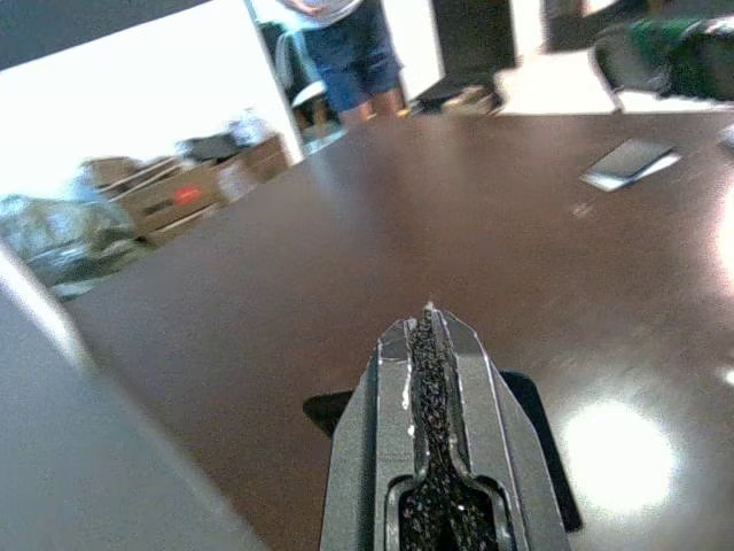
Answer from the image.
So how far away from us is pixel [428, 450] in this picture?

2.7 inches

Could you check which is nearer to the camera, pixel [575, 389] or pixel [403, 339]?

pixel [403, 339]

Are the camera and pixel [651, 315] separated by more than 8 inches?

yes

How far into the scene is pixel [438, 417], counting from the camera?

2.8 inches

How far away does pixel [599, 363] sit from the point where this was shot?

12.3 inches

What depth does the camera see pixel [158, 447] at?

14.2 inches

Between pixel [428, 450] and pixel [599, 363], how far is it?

11.2 inches

